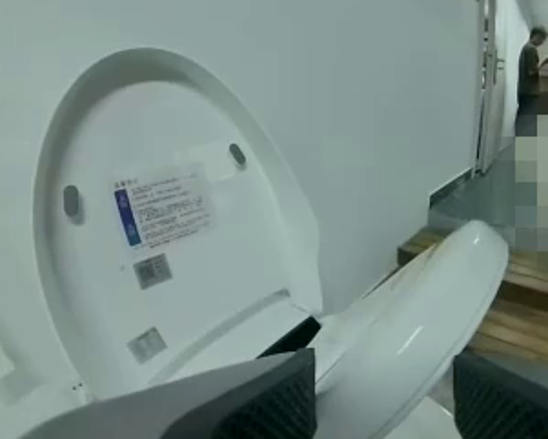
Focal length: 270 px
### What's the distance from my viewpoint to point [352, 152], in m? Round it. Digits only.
0.92

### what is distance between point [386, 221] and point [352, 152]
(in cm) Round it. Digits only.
41

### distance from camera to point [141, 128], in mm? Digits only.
413

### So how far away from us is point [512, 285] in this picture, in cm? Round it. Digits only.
83

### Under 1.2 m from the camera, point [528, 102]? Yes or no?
no

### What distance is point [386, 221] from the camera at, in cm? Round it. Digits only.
115

